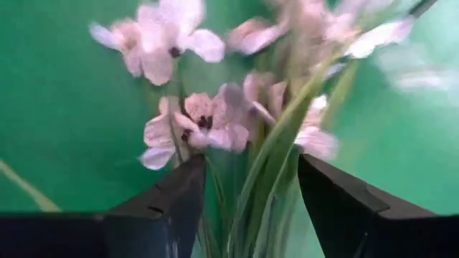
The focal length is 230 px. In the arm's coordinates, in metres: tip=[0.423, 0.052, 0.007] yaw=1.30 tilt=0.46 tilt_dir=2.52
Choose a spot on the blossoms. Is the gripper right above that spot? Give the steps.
Blossoms: pixel (201, 125)
Going straight down, the gripper lands at: (251, 167)
Gap right in the picture ≈ -0.023 m
Gap up in the picture ≈ 0.020 m
Picture right, in the arm's axes = (cos(yaw), sin(yaw)) = (cos(1.30), sin(1.30)) = (0.267, 0.964)
Picture up, in the arm's axes = (-sin(yaw), cos(yaw)) = (-0.964, 0.267)
Move = gap right * picture right + gap up * picture up = -0.023 * (0.267, 0.964) + 0.020 * (-0.964, 0.267) = (-0.025, -0.017) m
Target = tip + move = (0.423, 0.052) + (-0.025, -0.017) = (0.398, 0.035) m
Length of the move = sqrt((-0.025)^2 + (-0.017)^2) = 0.030 m
Lined up (within 0.02 m)? 0.030 >= 0.02, so no
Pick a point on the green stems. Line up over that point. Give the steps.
Green stems: pixel (252, 204)
Going straight down, the gripper lands at: (251, 167)
Gap right in the picture ≈ 0.002 m
Gap up in the picture ≈ -0.017 m
Picture right, in the arm's axes = (cos(yaw), sin(yaw)) = (cos(1.30), sin(1.30)) = (0.267, 0.964)
Picture up, in the arm's axes = (-sin(yaw), cos(yaw)) = (-0.964, 0.267)
Move = gap right * picture right + gap up * picture up = 0.002 * (0.267, 0.964) + (-0.017) * (-0.964, 0.267) = (0.017, -0.003) m
Target = tip + move = (0.423, 0.052) + (0.017, -0.003) = (0.440, 0.049) m
Length of the move = sqrt(0.017^2 + (-0.003)^2) = 0.017 m
Lined up already (within 0.02 m)? 0.017 < 0.02, so yes
